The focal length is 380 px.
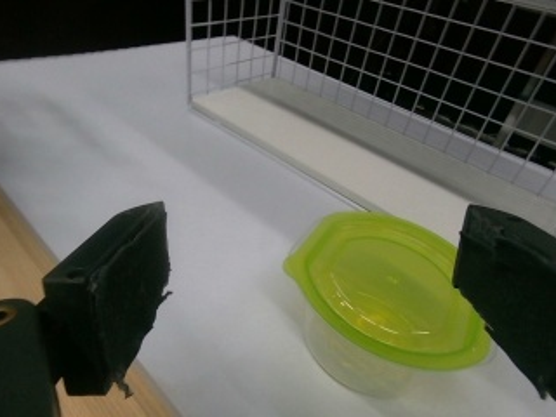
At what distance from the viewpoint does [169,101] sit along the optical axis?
0.471 meters

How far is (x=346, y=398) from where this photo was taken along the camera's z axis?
0.210 metres

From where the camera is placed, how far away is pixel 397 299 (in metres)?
0.192

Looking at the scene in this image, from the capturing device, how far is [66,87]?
46.3cm

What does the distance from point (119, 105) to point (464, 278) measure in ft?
1.477

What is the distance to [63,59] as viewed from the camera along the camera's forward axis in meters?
0.529

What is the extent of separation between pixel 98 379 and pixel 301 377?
0.563ft

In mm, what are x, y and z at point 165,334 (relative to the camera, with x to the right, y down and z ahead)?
(-67, 76, 225)

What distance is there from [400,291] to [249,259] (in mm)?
119

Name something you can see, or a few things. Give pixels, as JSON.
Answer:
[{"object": "rack", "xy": [443, 96]}]

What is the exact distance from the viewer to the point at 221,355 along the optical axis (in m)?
0.220

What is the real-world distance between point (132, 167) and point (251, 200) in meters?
0.117

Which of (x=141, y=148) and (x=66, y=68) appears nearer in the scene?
(x=141, y=148)

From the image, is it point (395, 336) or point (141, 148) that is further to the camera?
point (141, 148)

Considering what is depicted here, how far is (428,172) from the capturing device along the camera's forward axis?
1.287ft

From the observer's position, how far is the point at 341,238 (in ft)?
0.732

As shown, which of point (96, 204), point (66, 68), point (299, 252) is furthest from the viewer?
point (66, 68)

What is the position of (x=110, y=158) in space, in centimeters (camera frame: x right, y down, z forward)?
(-16.0, -4.7, 35.8)
